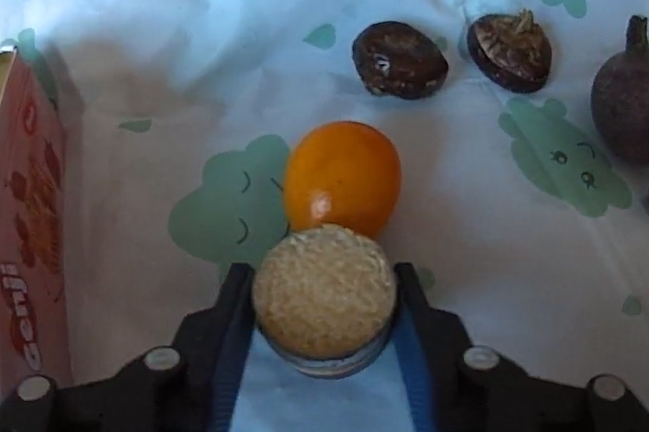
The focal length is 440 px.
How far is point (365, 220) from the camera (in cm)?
12.1
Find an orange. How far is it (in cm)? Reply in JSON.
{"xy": [343, 186], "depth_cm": 12.0}
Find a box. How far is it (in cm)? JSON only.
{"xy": [28, 222], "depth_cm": 11.7}
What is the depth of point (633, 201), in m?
0.141
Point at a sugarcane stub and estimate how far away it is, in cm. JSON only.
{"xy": [325, 307], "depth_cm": 9.6}
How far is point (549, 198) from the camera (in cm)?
14.4
